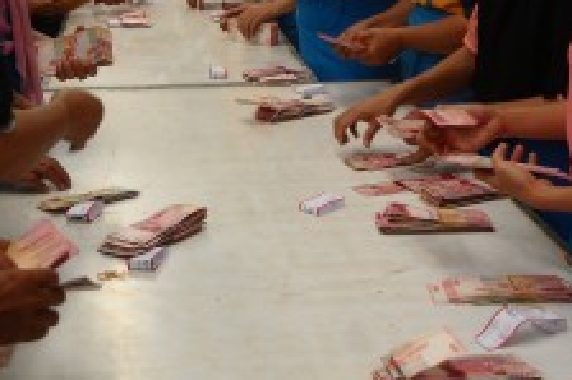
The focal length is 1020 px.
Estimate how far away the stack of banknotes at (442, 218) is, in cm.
234.0
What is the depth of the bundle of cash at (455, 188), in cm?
253.9
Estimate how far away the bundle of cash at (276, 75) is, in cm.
372.5
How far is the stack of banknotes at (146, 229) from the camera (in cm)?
227.9
